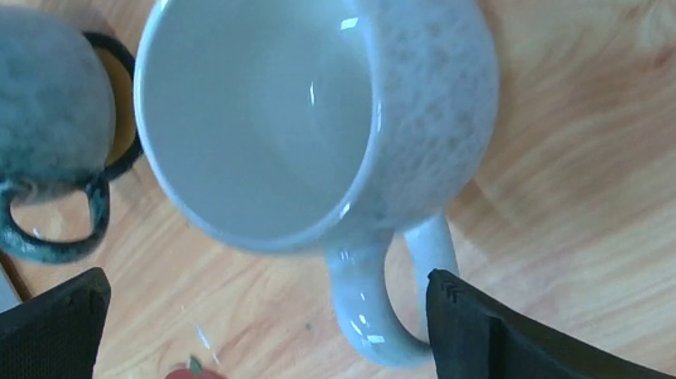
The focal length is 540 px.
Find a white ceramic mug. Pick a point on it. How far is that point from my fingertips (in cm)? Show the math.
Where the fingertips would meet: pixel (268, 283), depth ≈ 14.9 cm
White ceramic mug: pixel (319, 67), depth ≈ 20.0 cm
Forward = object depth - fingertip depth = 20.0 - 14.9 = 5.1 cm
Right of the fingertips ≈ 1.7 cm
Down from the fingertips ≈ -7.3 cm
Straight-line distance = √(forward² + right² + down²) = √(5.1² + 1.7² + (-7.3)²) = 9.1 cm
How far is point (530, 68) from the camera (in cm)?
17.5
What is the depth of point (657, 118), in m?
0.159
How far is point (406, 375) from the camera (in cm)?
22.6
